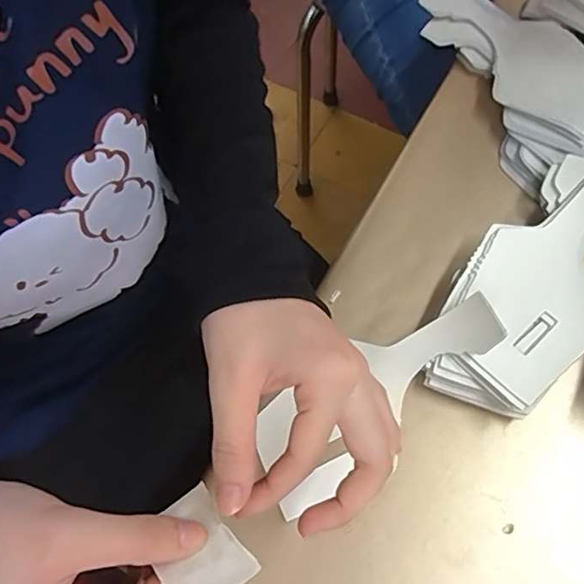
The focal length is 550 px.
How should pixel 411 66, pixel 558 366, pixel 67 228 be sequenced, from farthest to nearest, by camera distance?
pixel 411 66, pixel 558 366, pixel 67 228

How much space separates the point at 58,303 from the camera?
32.3 centimetres

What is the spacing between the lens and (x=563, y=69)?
446 mm

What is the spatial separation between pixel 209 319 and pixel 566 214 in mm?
278

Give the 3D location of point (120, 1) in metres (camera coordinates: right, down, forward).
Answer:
(-0.072, -0.122, 0.252)

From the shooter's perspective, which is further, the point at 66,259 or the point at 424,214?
the point at 424,214

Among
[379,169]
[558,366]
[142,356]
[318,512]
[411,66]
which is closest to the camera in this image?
[318,512]

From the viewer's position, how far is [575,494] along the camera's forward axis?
13.03 inches

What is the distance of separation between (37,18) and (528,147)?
34.0 centimetres

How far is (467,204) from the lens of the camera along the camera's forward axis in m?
0.432

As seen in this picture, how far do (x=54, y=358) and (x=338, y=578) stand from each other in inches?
9.73

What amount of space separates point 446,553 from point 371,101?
1.139 m

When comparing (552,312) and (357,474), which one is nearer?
(357,474)

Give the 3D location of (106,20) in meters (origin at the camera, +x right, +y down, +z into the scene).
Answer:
(-0.077, -0.113, 0.251)

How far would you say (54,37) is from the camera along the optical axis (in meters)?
0.247

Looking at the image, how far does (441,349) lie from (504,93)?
224 millimetres

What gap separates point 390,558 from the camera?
0.326m

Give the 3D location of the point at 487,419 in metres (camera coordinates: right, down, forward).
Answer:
(0.132, 0.087, 0.356)

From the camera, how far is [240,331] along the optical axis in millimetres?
240

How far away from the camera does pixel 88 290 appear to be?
33.2 cm

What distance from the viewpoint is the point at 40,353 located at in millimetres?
395

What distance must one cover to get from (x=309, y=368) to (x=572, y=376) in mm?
226

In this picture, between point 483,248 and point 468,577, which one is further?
point 483,248
